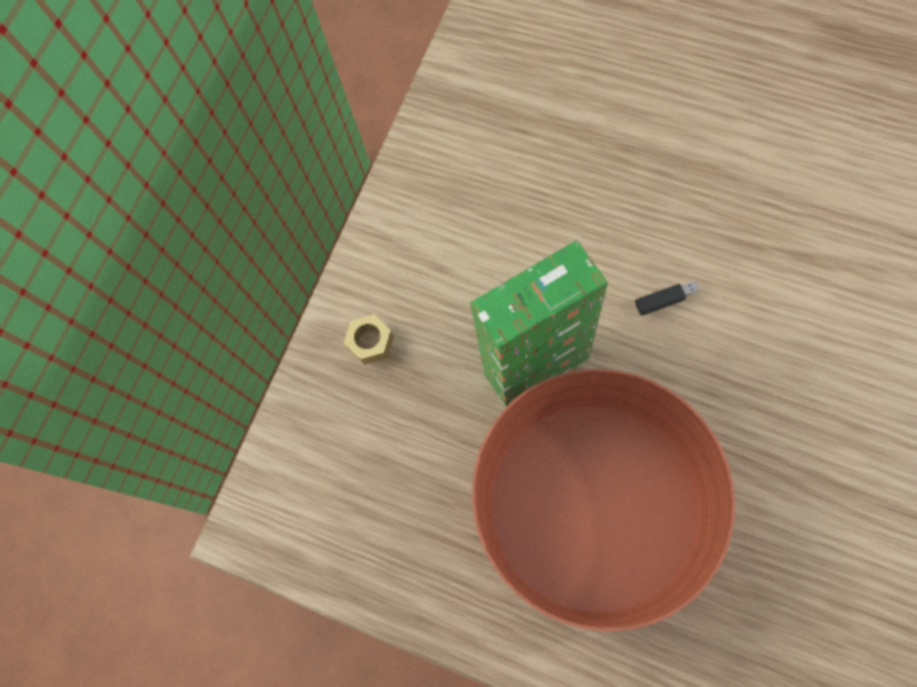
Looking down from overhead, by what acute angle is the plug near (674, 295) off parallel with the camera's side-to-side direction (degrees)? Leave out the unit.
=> 19
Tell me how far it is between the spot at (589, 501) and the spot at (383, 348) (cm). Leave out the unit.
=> 19.0
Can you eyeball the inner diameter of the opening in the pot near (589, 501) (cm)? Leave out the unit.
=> 16.2
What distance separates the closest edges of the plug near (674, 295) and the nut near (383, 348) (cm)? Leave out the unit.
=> 18.9
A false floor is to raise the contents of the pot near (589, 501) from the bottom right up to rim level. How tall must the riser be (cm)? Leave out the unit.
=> 6.7
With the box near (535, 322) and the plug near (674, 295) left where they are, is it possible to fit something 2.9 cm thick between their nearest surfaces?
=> Yes
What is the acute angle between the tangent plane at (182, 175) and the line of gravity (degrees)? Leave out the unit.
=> 0
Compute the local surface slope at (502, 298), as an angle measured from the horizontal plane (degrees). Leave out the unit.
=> 0
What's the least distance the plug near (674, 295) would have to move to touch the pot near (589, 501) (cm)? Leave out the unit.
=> 7.1
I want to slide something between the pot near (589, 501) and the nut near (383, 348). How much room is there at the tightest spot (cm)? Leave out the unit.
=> 11.1
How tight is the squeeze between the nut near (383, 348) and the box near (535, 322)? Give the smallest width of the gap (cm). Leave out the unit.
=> 7.6
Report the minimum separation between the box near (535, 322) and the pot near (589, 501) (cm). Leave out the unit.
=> 1.0
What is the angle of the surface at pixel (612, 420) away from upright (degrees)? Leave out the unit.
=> 90
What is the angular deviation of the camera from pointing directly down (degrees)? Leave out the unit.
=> 18
